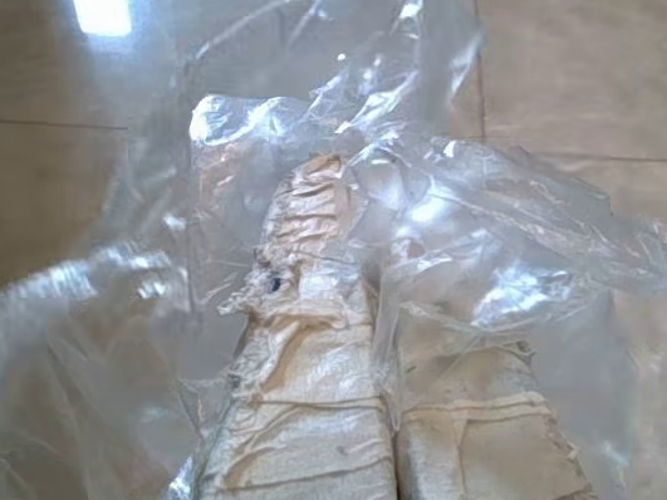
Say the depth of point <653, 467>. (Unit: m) 0.775 metres.
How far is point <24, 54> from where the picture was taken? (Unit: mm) 1154 millimetres.
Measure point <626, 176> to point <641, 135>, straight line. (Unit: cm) 8.3 centimetres.
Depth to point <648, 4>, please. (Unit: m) 1.246 metres.
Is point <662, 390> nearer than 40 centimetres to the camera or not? No.
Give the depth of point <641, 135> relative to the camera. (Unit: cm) 106.2 centimetres.
